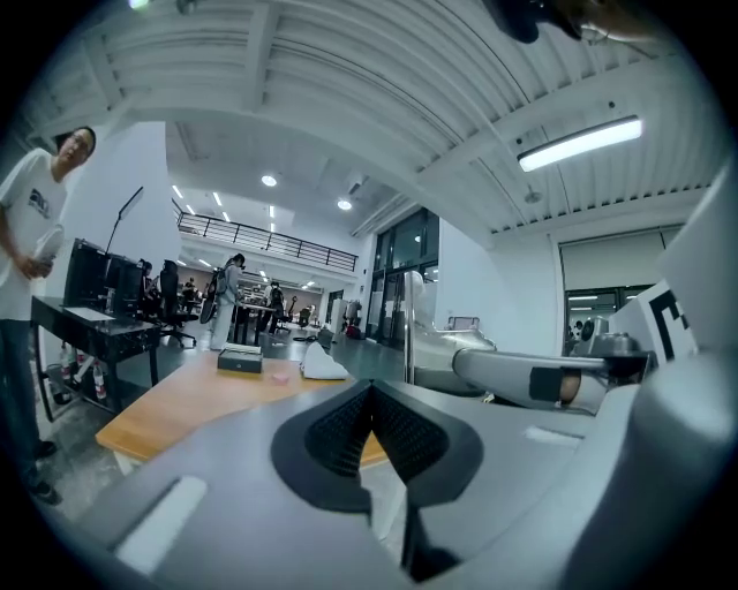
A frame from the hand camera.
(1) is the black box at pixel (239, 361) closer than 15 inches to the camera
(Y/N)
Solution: N
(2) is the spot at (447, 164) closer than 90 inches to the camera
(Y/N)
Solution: Y
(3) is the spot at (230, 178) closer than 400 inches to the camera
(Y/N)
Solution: Y
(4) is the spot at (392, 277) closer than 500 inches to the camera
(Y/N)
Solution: Y
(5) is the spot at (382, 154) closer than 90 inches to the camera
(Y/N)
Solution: Y
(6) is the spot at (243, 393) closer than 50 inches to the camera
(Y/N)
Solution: Y
